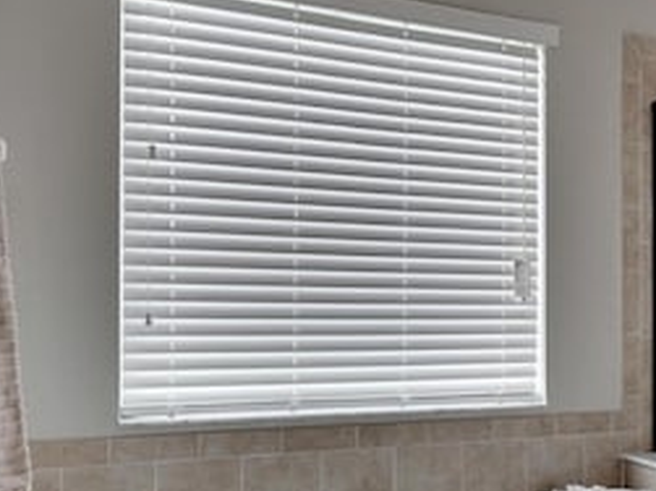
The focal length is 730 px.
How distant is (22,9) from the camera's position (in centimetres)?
200

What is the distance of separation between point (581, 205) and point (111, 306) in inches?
52.8

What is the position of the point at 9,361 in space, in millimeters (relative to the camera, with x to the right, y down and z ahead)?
(-541, 215, 1463)

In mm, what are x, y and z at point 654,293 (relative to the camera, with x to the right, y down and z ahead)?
(1054, 151, 2203)

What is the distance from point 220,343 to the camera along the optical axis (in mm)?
1994

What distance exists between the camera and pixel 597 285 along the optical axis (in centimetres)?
217

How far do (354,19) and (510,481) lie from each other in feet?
4.58

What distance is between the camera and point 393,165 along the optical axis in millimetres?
2101

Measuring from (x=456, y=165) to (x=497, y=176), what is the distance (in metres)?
0.13

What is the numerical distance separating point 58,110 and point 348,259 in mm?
767

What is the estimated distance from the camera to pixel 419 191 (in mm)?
2114

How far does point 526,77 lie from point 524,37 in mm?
113

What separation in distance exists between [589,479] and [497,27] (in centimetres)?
140

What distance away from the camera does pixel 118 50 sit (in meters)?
2.03

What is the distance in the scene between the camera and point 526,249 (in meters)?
2.17

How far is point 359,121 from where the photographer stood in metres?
2.10

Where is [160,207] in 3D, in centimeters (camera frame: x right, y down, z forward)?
(-39, -9, 201)

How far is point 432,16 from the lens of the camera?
2149 mm
